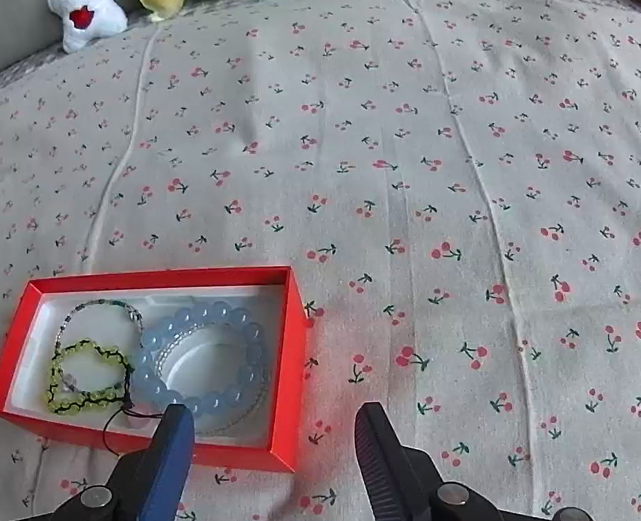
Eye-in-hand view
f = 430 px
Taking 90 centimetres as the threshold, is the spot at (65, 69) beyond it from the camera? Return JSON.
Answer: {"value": false}
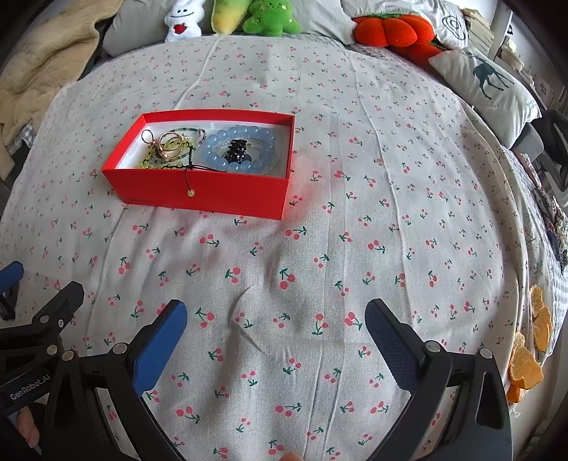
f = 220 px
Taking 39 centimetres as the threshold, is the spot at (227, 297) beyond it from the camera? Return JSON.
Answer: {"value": false}
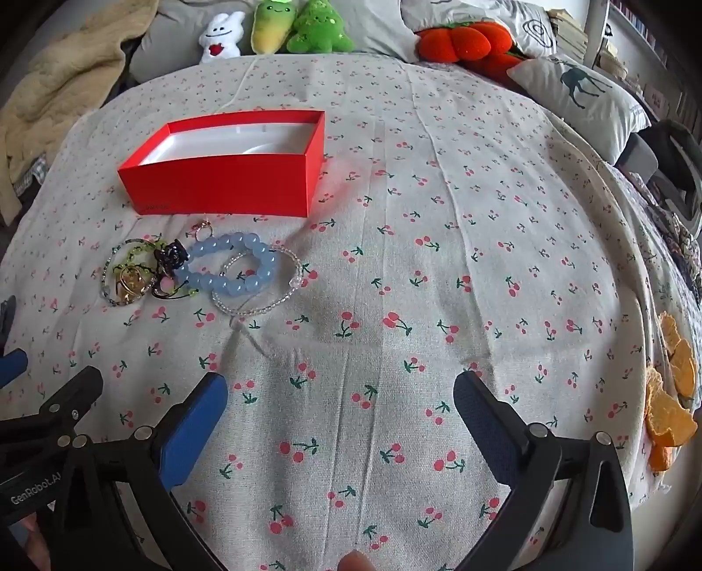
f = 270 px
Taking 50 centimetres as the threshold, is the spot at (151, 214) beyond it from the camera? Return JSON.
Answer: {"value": false}
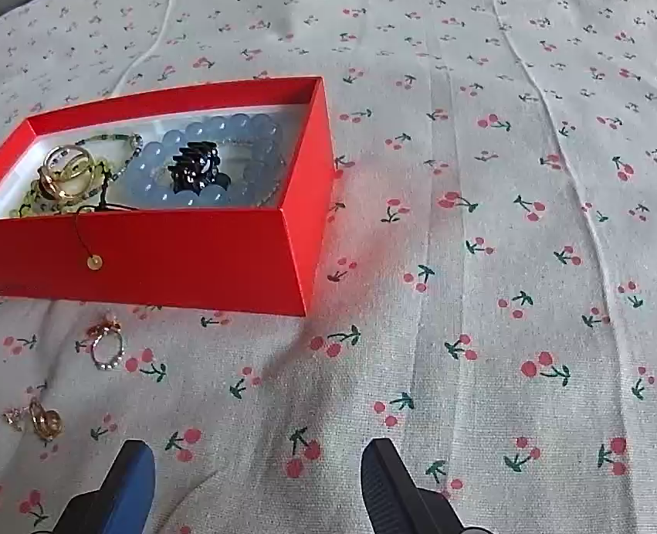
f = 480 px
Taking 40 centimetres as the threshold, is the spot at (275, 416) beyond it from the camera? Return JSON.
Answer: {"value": false}
